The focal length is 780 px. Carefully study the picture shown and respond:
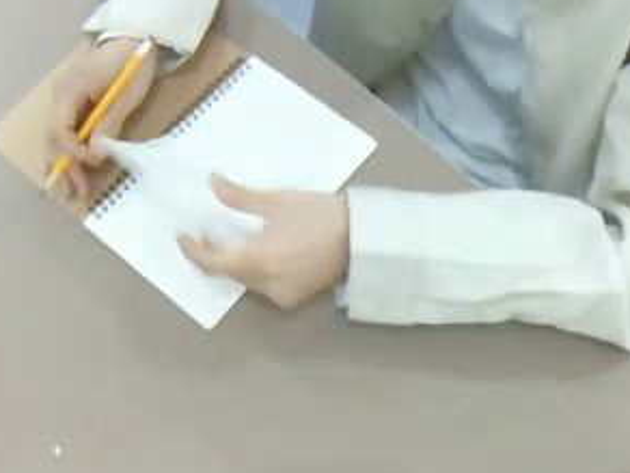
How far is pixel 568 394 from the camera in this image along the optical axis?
568mm

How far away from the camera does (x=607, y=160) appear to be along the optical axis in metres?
0.582

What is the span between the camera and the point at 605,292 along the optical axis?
20.59 inches

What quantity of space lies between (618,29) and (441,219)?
0.206 metres

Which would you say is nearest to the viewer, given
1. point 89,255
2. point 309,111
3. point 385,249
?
point 385,249

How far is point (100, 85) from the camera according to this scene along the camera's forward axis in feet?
1.978

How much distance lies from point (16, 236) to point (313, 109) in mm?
273

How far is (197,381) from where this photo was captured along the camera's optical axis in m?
0.578

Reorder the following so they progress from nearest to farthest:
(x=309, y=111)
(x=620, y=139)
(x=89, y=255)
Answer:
(x=620, y=139) → (x=89, y=255) → (x=309, y=111)

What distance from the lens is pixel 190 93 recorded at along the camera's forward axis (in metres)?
0.674

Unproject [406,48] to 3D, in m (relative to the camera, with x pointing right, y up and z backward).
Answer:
(0.093, 0.196, -0.799)

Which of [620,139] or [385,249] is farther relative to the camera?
[620,139]

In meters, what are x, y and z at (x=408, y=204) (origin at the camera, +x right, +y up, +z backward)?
(0.064, 0.023, -0.533)

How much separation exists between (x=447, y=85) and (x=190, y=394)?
41.0cm

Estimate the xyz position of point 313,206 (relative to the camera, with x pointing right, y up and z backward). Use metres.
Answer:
(-0.001, 0.021, -0.536)

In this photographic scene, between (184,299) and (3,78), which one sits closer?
(184,299)

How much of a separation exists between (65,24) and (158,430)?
1.302 feet

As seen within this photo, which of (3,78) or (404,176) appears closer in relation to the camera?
(404,176)

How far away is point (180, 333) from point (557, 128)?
0.359 meters

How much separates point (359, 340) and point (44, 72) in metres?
0.381

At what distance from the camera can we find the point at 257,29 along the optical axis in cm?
70.2

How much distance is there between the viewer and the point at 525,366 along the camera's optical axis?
0.577 m

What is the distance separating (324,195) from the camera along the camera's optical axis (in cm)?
54.3
